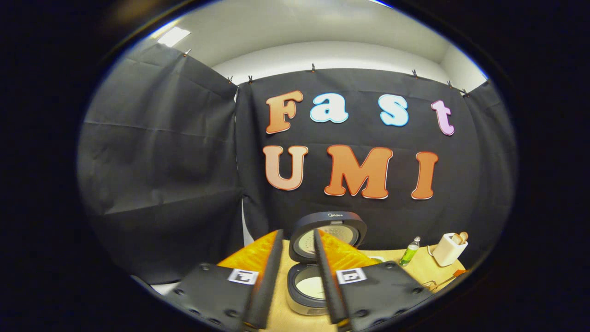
### Can you tell me whether pixel 256,64 or pixel 356,138 is closer to the camera?
pixel 356,138

### Tell me the distance from the viewpoint to pixel 258,209.
111.1 centimetres

### Roughly how far is pixel 374,146 from pixel 270,125 in the actual scene?
69.5 centimetres

